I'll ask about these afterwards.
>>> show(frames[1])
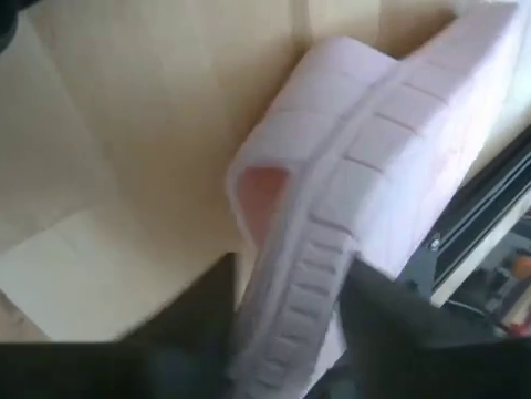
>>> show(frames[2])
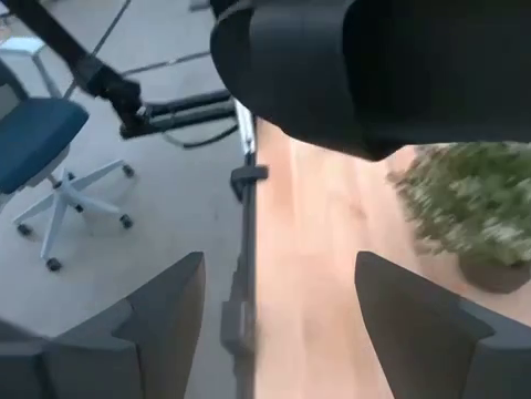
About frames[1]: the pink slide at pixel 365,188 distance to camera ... 9.5 cm
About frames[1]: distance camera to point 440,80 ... 12.6 cm
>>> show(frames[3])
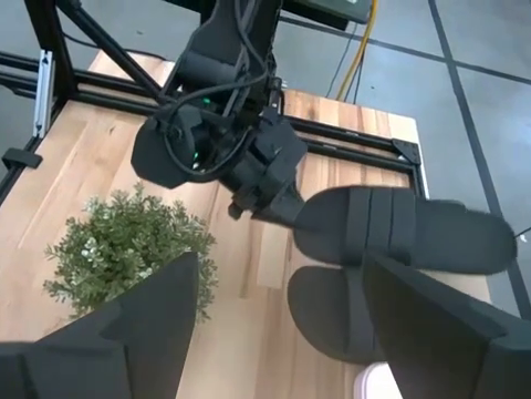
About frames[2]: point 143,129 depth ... 72.9 cm
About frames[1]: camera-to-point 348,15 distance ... 16.1 cm
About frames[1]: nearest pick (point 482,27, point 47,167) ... point 47,167
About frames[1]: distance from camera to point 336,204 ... 9.2 cm
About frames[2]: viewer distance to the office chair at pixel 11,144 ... 149.7 cm
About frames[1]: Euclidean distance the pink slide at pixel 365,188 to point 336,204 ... 0.9 cm
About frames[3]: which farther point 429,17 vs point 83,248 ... point 429,17
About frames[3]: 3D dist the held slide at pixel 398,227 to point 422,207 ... 7.2 cm
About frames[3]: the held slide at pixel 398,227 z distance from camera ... 42.6 cm
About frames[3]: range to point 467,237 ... 47.4 cm
